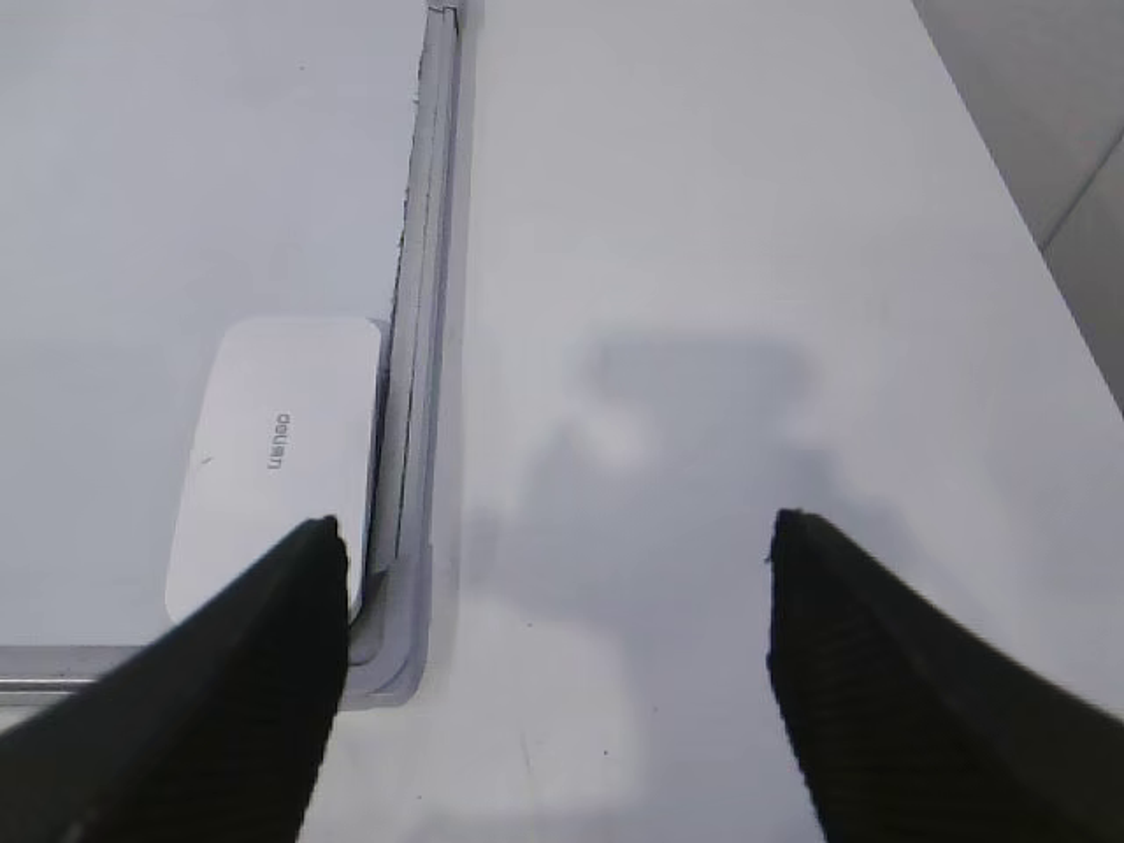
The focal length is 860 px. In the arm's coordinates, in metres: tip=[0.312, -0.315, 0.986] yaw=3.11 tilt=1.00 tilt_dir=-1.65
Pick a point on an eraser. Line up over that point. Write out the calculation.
Eraser: pixel (274, 466)
Going straight down, the gripper lands at: (507, 791)
Gap right in the image ≈ -0.085 m
Gap up in the image ≈ 0.102 m
Image right, in the arm's axes = (cos(yaw), sin(yaw)) = (cos(3.11), sin(3.11)) = (-1.000, 0.032)
Image up, in the arm's axes = (-sin(yaw), cos(yaw)) = (-0.032, -1.000)
Move = gap right * image right + gap up * image up = -0.085 * (-1.000, 0.032) + 0.102 * (-0.032, -1.000) = (0.082, -0.105) m
Goal = tip + move = (0.312, -0.315) + (0.082, -0.105) = (0.394, -0.420) m
Length of the move = sqrt(0.082^2 + (-0.105)^2) = 0.133 m
Lined up already (within 0.02 m)? 0.133 >= 0.02, so no
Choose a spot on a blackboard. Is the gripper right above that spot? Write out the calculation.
Blackboard: pixel (413, 334)
Going straight down, the gripper lands at: (507, 791)
Gap right in the image ≈ -0.045 m
Gap up in the image ≈ 0.183 m
Image right, in the arm's axes = (cos(yaw), sin(yaw)) = (cos(3.11), sin(3.11)) = (-1.000, 0.032)
Image up, in the arm's axes = (-sin(yaw), cos(yaw)) = (-0.032, -1.000)
Move = gap right * image right + gap up * image up = -0.045 * (-1.000, 0.032) + 0.183 * (-0.032, -1.000) = (0.039, -0.184) m
Goal = tip + move = (0.312, -0.315) + (0.039, -0.184) = (0.351, -0.499) m
Length of the move = sqrt(0.039^2 + (-0.184)^2) = 0.188 m
Lined up (within 0.02 m)? 0.188 >= 0.02, so no
